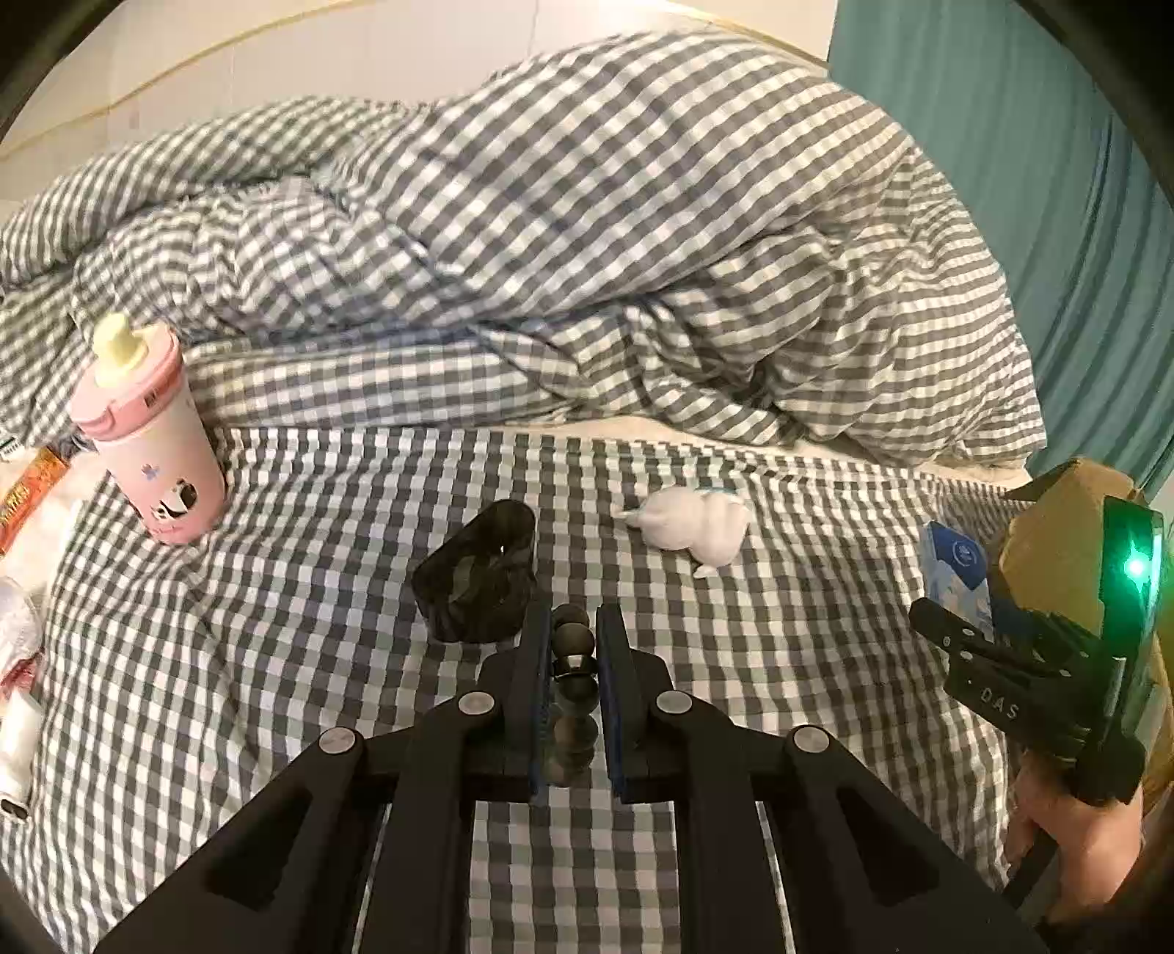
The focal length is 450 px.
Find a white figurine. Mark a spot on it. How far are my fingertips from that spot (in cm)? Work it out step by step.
Where the fingertips would meet: pixel (568, 620), depth ~ 13.1 cm
White figurine: pixel (706, 525), depth ~ 24.7 cm
Forward = object depth - fingertip depth = 24.7 - 13.1 = 11.6 cm
Right of the fingertips ~ 7.8 cm
Down from the fingertips ~ -2.2 cm
Total distance = sqrt(forward**2 + right**2 + down**2) = sqrt(11.6**2 + 7.8**2 + (-2.2)**2) = 14.2 cm
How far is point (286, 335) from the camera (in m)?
0.269
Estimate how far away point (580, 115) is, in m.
0.188
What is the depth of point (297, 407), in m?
0.283
